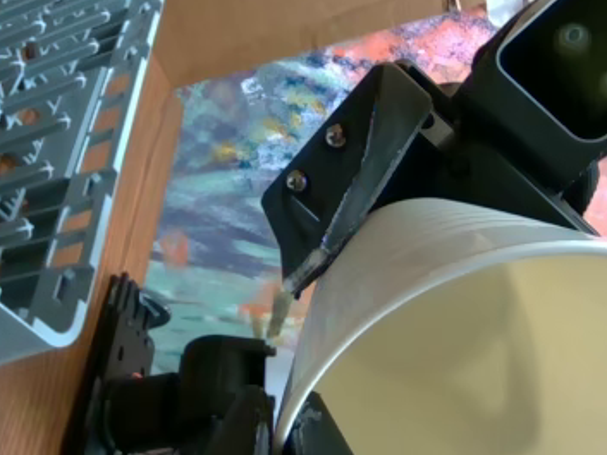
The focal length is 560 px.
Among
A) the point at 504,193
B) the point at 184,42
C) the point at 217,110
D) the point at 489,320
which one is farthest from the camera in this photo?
the point at 217,110

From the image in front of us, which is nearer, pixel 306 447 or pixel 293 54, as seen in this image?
pixel 306 447

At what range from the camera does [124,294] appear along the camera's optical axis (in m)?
0.568

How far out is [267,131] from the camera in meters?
0.976

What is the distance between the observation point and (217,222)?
1.023 metres

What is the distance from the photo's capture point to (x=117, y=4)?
1.965 ft

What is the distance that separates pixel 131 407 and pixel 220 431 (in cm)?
41.4

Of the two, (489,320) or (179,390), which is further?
(179,390)

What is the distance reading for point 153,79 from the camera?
81.0cm

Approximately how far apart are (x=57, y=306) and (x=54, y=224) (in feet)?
0.288

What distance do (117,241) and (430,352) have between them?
0.529 metres

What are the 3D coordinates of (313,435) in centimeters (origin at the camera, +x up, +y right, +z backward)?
(-2.7, 0.1, -7.4)

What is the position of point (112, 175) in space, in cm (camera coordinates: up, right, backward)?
(4.1, -15.2, -43.7)

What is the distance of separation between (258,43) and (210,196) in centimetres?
28.6

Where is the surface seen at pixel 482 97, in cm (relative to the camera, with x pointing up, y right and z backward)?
(4.3, 5.8, -18.4)

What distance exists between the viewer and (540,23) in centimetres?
16.3

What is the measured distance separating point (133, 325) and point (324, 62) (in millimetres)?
567

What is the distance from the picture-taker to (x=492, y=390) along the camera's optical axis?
13.0 centimetres

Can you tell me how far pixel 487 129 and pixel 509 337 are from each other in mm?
86

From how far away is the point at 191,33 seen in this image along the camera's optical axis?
872 millimetres

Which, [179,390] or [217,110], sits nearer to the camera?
[179,390]

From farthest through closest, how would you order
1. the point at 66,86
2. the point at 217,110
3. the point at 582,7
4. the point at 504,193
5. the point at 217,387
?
the point at 217,110, the point at 66,86, the point at 217,387, the point at 504,193, the point at 582,7

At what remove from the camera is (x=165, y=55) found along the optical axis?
0.891 metres
